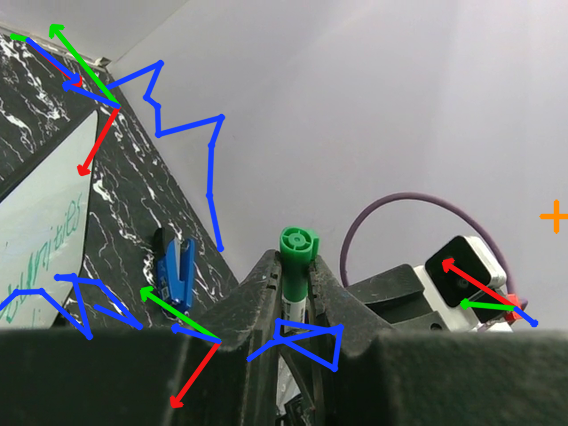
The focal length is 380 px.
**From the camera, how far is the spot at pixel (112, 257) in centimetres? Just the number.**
53.8

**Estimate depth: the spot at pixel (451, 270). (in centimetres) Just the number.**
26.8

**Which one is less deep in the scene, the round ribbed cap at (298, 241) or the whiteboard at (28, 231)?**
round ribbed cap

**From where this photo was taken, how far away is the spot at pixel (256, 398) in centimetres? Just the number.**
6.9

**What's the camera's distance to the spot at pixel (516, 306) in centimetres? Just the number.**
26.4

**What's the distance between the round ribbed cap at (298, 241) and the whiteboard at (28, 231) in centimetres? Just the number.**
20.9

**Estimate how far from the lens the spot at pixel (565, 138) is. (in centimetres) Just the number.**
64.4

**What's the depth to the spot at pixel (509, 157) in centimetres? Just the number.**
67.2

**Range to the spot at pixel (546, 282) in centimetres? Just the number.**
67.5

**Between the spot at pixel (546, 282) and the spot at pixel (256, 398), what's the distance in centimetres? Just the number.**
78.1

